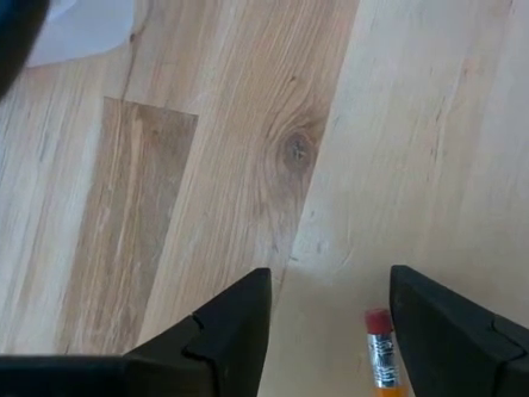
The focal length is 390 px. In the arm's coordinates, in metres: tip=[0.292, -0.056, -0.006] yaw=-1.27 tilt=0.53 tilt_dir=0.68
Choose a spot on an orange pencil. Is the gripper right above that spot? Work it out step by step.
Orange pencil: pixel (391, 394)
Going straight down, the gripper lands at: (335, 285)
Error right in the image ~ 0.016 m
Error up in the image ~ -0.031 m
Image right, in the arm's axes = (cos(yaw), sin(yaw)) = (cos(-1.27), sin(-1.27)) = (0.296, -0.955)
Image up, in the arm's axes = (-sin(yaw), cos(yaw)) = (0.955, 0.296)
Move = error right * image right + error up * image up = 0.016 * (0.296, -0.955) + (-0.031) * (0.955, 0.296) = (-0.025, -0.024) m
New position = tip + move = (0.292, -0.056) + (-0.025, -0.024) = (0.267, -0.080) m
Length of the move = sqrt((-0.025)**2 + (-0.024)**2) = 0.035 m
Lined up (within 0.02 m)? 0.035 >= 0.02, so no
